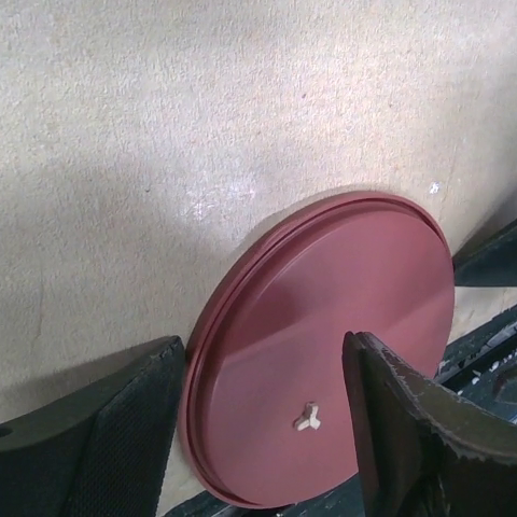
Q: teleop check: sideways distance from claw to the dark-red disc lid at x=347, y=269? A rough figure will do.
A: Right: 0.03 m.
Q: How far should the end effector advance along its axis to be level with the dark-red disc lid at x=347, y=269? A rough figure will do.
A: Approximately 0.03 m.
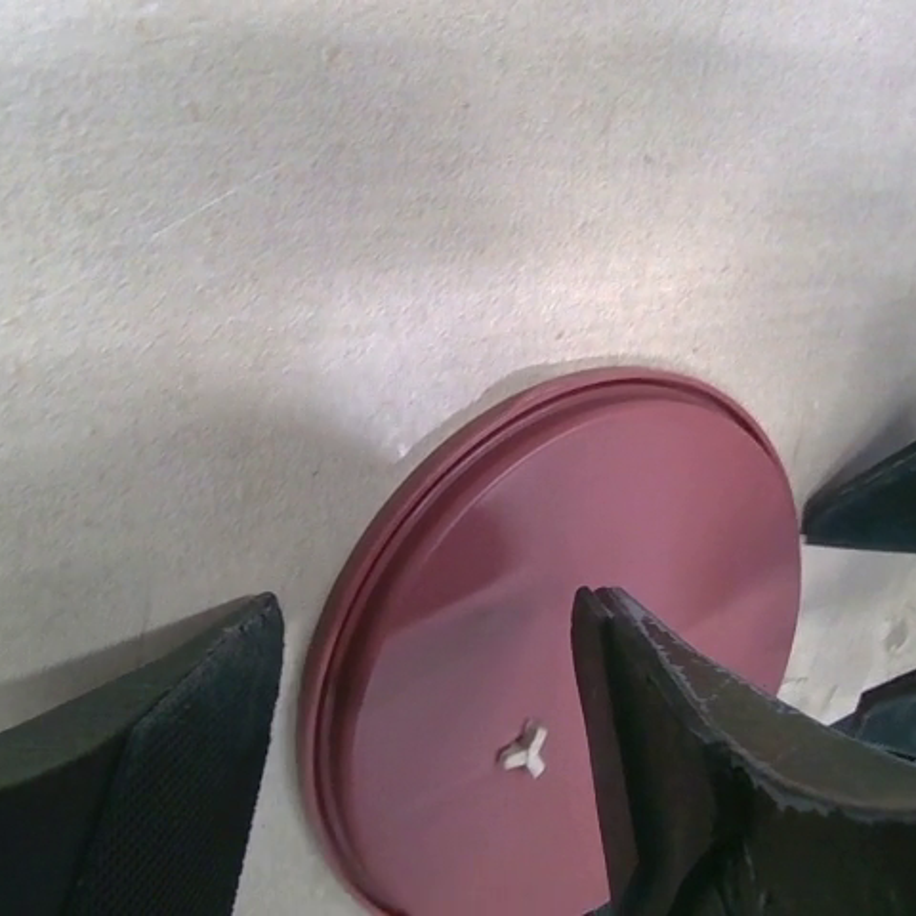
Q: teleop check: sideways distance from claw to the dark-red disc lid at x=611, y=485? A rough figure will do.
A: Right: 0.03 m.
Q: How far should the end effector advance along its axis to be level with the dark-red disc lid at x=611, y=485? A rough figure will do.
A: Approximately 0.03 m.
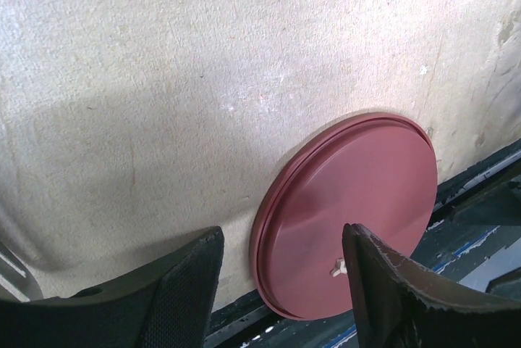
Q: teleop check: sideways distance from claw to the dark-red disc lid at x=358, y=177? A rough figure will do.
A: Right: 0.04 m.
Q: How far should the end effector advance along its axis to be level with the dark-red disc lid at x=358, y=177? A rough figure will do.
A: Approximately 0.03 m.
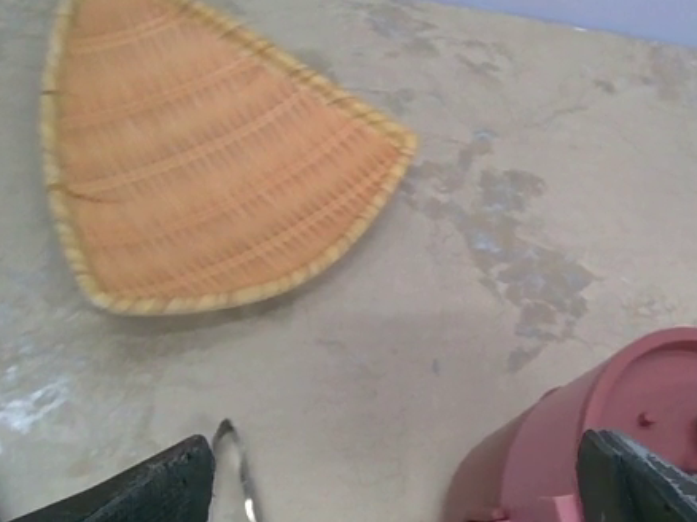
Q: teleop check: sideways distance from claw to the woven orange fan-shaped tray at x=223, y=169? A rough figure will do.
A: Left: 0.13 m.
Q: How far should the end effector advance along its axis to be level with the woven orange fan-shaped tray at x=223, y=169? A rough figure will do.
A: Approximately 0.28 m.
